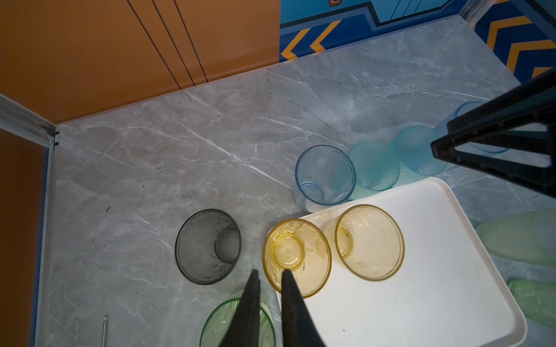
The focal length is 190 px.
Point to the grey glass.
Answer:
[208, 246]

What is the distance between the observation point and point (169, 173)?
423 millimetres

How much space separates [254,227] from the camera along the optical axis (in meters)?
0.384

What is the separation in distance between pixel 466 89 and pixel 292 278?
652 mm

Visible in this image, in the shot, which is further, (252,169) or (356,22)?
(356,22)

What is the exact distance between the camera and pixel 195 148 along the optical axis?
1.446 feet

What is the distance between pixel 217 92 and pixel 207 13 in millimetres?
150

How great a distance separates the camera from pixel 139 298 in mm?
348

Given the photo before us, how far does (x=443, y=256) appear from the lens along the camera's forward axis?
0.357 meters

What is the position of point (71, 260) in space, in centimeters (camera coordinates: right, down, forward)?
(-38.0, 16.1, 37.1)

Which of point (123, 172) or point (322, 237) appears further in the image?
point (123, 172)

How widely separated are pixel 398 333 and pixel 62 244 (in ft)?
2.080

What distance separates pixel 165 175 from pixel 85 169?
0.181 metres

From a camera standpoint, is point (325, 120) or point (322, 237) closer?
point (322, 237)

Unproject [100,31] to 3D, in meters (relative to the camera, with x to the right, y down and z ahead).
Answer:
(-0.313, -0.239, 0.358)

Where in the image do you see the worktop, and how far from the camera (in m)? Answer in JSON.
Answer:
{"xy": [180, 150], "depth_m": 0.439}

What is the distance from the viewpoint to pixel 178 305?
34.4cm

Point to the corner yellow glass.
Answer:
(297, 258)

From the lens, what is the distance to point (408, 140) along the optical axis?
313 mm

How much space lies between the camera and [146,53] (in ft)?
1.366
